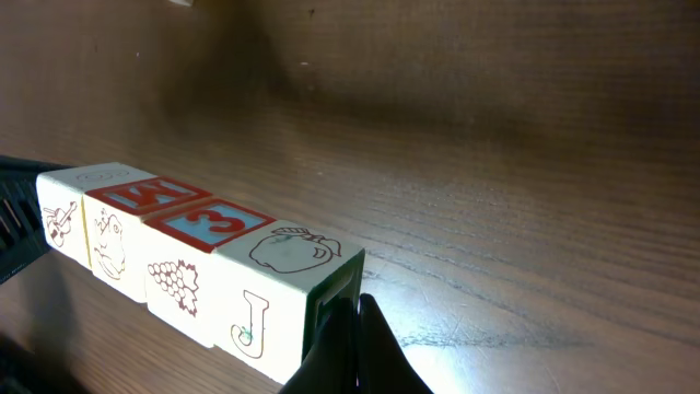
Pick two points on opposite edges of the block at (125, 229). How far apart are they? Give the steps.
True span ≈ 4.0 cm
Endpoints: (97, 276), (158, 177)
Apparent span = √((158 − 97)² + (276 − 177)²) = 116 px
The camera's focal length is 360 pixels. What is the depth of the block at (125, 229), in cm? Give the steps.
Distance = focal length × true span / apparent span = 360 × 4.0 / 116 = 12.4 cm
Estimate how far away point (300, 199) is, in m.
0.239
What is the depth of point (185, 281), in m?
0.099
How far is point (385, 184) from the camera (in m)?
0.215
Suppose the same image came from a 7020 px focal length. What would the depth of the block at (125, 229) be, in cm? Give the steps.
Distance = focal length × true span / apparent span = 7020 × 4.0 / 116 = 242.1 cm
